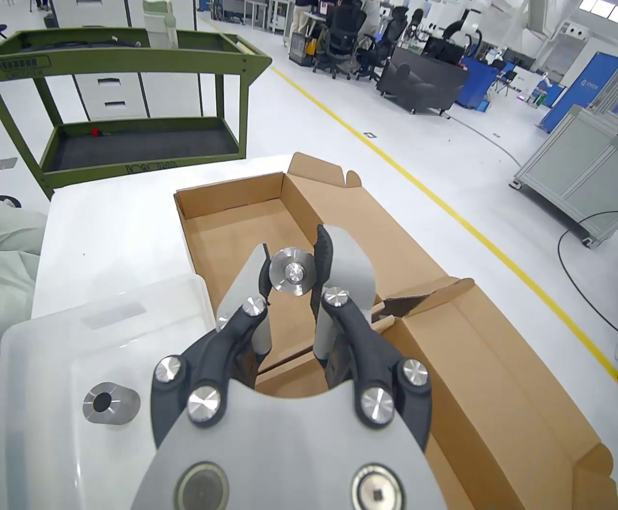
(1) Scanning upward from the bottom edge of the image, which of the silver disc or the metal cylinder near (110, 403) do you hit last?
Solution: the silver disc
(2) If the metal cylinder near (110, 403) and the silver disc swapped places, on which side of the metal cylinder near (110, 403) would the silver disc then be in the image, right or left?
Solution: left
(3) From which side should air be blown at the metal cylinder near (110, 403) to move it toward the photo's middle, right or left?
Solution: left
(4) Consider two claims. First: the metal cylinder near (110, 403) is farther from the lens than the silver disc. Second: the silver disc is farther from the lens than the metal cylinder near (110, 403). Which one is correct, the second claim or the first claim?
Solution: the first claim
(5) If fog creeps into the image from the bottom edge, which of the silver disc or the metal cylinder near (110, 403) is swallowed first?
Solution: the metal cylinder
